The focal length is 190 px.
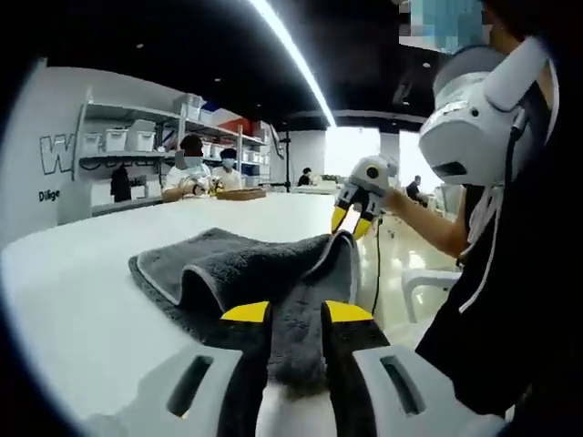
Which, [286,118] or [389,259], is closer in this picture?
[389,259]

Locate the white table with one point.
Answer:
(82,300)

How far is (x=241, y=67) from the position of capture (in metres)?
2.362

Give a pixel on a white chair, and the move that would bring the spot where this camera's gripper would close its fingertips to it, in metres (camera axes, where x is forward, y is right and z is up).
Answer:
(424,282), offset (0.305, 0.365, -0.129)

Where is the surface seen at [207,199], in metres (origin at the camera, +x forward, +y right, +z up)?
(1.341, -0.658, 0.142)

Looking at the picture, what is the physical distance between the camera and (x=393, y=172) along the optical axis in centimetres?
32.7

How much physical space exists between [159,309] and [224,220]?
1.671ft

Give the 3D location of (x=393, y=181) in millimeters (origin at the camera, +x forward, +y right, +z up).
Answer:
(333, 190, 72)

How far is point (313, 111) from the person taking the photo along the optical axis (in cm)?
462.2

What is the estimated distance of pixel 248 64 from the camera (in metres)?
2.283

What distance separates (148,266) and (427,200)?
16.365ft

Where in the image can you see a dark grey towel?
[209,260]

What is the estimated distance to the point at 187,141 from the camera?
4.813ft

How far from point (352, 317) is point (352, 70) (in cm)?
374.9

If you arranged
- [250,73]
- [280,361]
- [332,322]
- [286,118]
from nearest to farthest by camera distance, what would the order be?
[332,322], [280,361], [250,73], [286,118]

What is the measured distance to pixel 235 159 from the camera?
8.008 ft

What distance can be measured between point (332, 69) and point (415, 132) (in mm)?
3582

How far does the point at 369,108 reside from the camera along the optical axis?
4160mm

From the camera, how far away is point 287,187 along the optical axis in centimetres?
239.4
